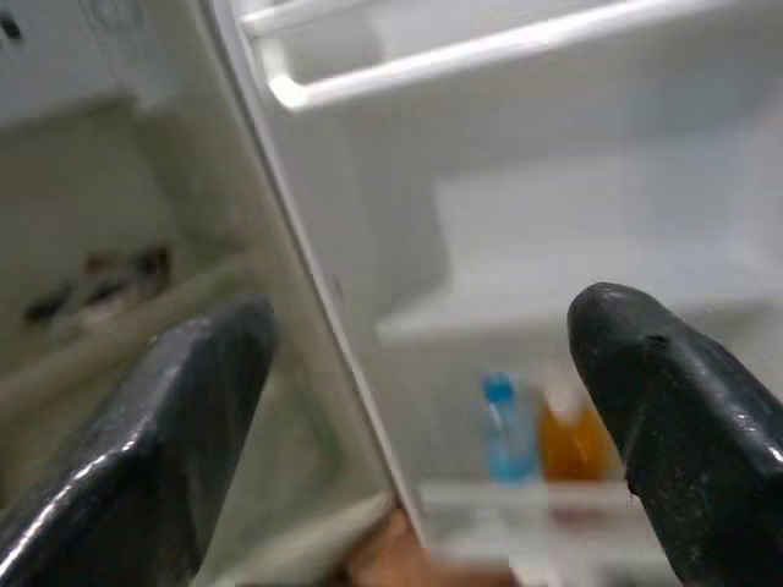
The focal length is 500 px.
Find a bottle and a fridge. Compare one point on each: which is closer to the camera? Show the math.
Bottle: at (509, 427), depth ≈ 50.0 cm
Fridge: at (420, 171), depth ≈ 41.7 cm
Depths: 41.7 < 50.0
Closer to the camera: fridge
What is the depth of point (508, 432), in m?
0.501
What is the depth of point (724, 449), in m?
0.061
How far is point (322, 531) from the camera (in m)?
0.731
